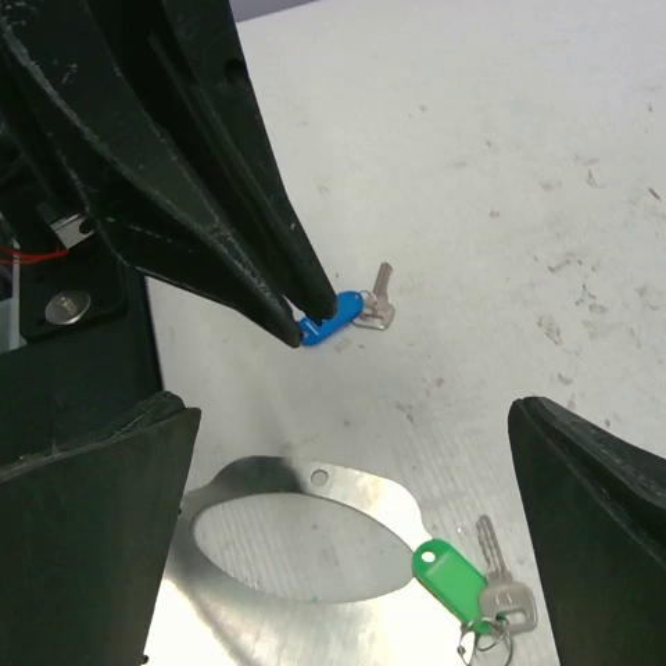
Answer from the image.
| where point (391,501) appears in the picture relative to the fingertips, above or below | Below |
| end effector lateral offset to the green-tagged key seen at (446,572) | Right by 4.2 cm |
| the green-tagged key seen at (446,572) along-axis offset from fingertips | 1.1 cm |
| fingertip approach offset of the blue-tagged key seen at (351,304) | 17.3 cm |
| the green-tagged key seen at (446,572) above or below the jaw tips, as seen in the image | Below |
